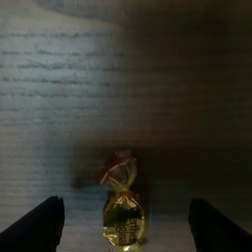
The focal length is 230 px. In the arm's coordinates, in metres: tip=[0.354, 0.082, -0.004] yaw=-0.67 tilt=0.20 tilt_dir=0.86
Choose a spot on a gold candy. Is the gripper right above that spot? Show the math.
Gold candy: at (120, 209)
Where the gripper would land: (130, 198)
Error right in the image ≈ -0.004 m
Error up in the image ≈ -0.005 m
Image right, in the arm's axes = (cos(yaw), sin(yaw)) = (cos(-0.67), sin(-0.67)) = (0.784, -0.621)
Image up, in the arm's axes = (-sin(yaw), cos(yaw)) = (0.621, 0.784)
Move = error right × image right + error up × image up = -0.004 × (0.784, -0.621) + (-0.005) × (0.621, 0.784) = (-0.006, -0.001) m
Goal = tip + move = (0.354, 0.082) + (-0.006, -0.001) = (0.348, 0.081) m
Distance to move = √((-0.006)² + (-0.001)²) = 0.006 m
Lined up (within 0.02 m)? 0.006 < 0.02, so yes
